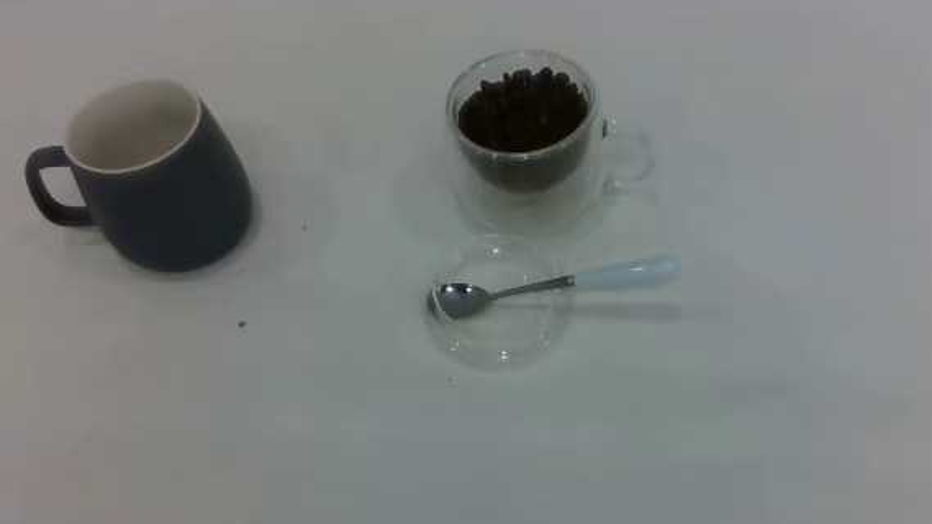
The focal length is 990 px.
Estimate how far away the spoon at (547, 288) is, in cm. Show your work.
Real size ≈ 13.9 cm
Opposite edges: (440, 303), (675, 272)
Size in the image = √((675 − 440)² + (303 − 272)²) = 237 px
Distance from the camera = focal length × real size / size in the image = 990 × 13.9 / 237 = 58.1 cm
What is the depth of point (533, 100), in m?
0.573
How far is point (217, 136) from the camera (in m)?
0.578
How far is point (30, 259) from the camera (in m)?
0.629
